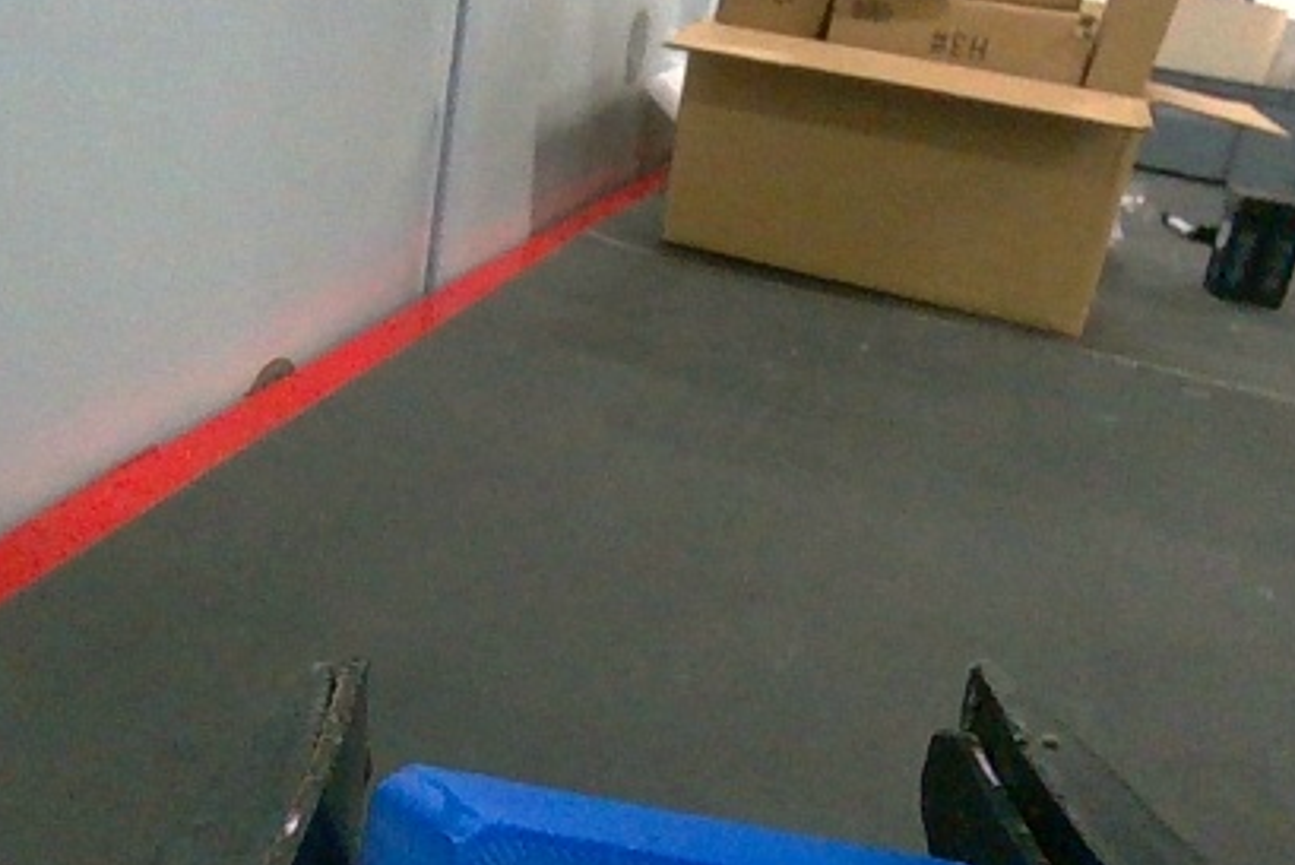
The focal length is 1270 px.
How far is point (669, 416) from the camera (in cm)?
94.9
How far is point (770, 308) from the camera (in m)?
1.278
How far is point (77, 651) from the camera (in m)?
0.573
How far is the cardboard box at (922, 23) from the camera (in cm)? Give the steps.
True size ≈ 25.8 cm
Edges: (833, 9), (1086, 51)
Apparent size = √((1086 - 833)² + (51 - 9)²) = 256 px
Depth = focal length × true size / apparent size = 1270 × 25.8 / 256 = 128.0 cm
